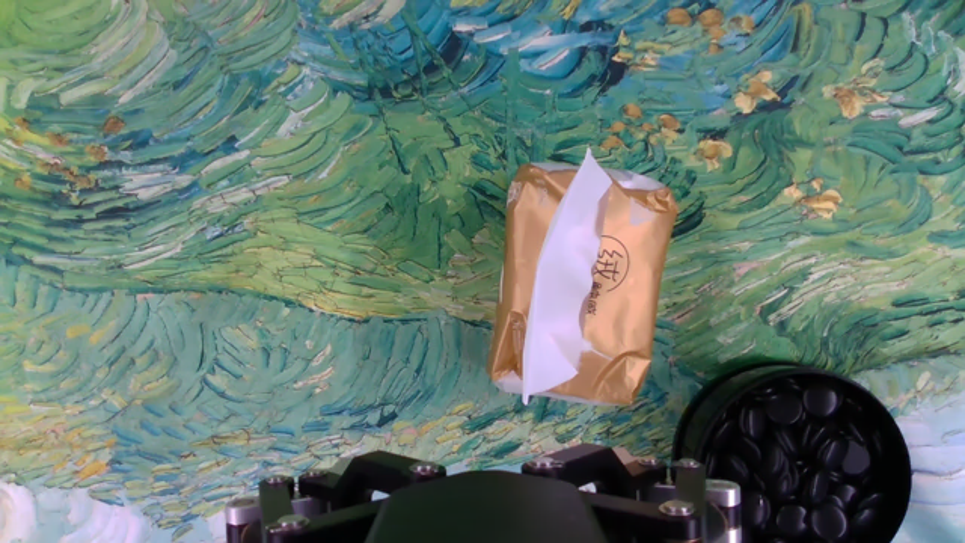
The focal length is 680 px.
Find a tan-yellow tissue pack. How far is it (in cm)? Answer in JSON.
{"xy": [591, 216], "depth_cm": 35.9}
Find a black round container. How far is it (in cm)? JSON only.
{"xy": [786, 417], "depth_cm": 40.2}
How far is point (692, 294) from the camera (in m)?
0.44
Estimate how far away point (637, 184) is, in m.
0.40
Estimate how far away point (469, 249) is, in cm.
43.9
